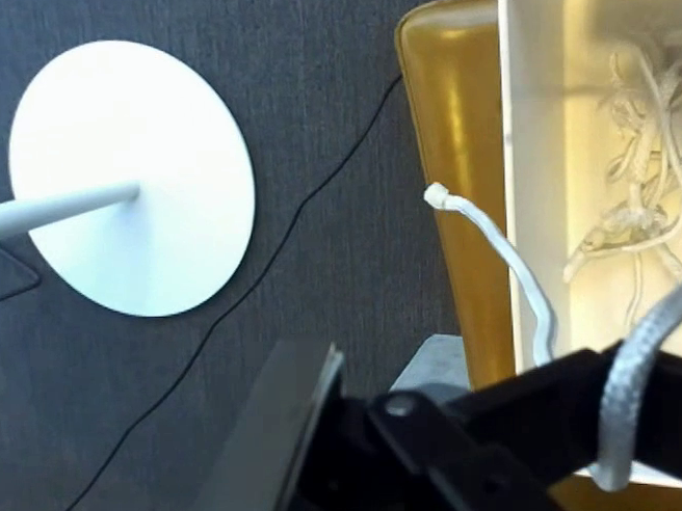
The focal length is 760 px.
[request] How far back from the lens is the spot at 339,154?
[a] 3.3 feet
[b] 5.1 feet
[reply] b
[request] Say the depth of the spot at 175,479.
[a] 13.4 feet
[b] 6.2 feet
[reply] b
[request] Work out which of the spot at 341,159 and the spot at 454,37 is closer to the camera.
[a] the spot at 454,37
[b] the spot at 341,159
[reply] a
